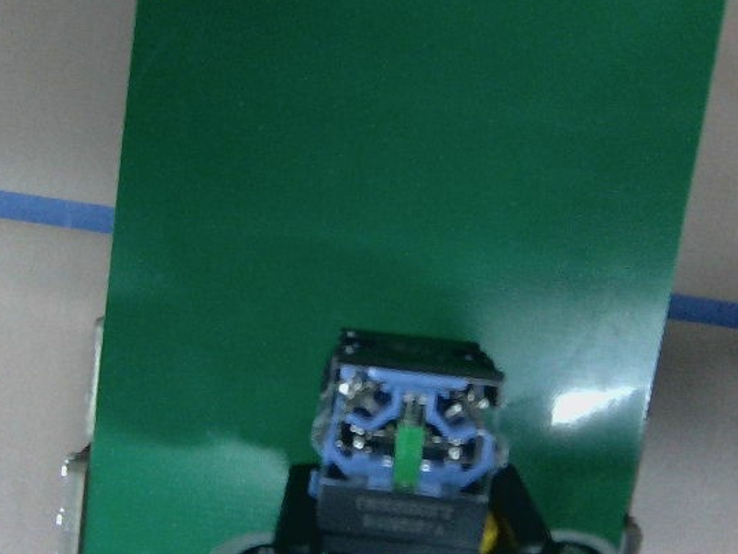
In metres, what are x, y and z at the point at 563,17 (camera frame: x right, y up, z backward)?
(0.049, 0.066, -0.161)

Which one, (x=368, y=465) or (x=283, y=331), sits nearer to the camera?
(x=368, y=465)

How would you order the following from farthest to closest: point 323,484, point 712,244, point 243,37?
point 712,244
point 243,37
point 323,484

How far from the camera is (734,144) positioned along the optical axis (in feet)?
0.801

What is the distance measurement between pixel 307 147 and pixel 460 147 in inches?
1.55

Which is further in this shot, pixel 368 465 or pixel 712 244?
pixel 712 244

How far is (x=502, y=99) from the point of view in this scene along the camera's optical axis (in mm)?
163

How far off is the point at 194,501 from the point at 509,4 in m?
0.155

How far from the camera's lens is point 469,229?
167 mm

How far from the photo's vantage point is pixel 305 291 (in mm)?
167

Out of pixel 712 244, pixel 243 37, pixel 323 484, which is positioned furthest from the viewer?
pixel 712 244

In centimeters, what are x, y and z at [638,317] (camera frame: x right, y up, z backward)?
(7.3, -1.1, -17.2)

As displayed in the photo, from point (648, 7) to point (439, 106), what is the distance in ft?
0.194

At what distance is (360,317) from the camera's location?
16.9 cm

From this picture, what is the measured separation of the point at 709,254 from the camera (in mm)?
249

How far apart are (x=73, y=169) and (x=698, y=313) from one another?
0.808 ft

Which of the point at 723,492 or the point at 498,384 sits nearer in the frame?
the point at 498,384

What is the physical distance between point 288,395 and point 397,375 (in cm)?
4.9

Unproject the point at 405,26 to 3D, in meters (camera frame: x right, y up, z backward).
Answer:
(0.009, 0.063, -0.159)

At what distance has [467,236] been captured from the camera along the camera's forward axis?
168 millimetres

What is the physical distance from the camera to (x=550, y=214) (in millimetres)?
168

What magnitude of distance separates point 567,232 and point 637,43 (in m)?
0.051

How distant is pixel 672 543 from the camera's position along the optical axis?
0.264 m
